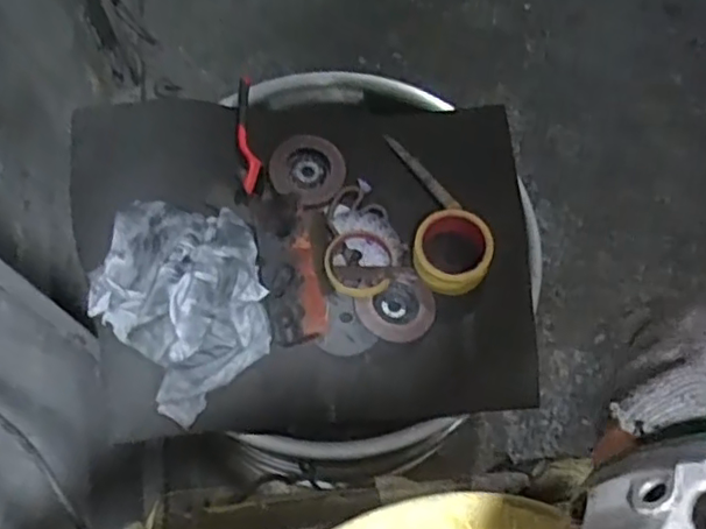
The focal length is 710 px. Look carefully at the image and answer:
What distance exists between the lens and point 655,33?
1403 mm

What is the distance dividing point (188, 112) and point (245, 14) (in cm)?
60.1

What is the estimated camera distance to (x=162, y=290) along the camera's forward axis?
0.77 metres

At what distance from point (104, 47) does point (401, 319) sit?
2.621ft

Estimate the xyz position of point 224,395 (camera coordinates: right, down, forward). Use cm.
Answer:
(-14.1, 14.4, 77.8)

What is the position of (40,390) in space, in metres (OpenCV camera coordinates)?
(-0.326, 0.132, 0.745)

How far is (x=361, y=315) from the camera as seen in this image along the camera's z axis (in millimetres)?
798

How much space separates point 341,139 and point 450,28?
25.17 inches

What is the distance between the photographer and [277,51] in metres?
1.39

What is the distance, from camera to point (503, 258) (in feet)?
2.63

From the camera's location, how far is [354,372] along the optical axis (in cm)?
79.8

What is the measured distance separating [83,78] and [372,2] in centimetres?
58.8

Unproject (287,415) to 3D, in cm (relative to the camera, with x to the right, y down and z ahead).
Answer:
(-7.3, 16.8, 78.6)

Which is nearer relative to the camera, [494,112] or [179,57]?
[494,112]

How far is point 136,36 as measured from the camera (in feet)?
4.43

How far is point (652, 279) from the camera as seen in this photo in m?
1.26

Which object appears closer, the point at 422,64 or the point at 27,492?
the point at 27,492

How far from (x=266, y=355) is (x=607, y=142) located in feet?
2.76

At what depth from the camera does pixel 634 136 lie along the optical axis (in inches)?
51.73

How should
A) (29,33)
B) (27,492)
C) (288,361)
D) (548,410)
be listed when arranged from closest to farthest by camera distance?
(27,492) → (288,361) → (29,33) → (548,410)

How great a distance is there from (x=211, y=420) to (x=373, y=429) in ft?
0.58

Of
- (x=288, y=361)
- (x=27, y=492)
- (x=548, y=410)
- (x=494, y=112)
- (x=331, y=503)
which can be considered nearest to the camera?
(x=331, y=503)

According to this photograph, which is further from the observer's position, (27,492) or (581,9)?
(581,9)
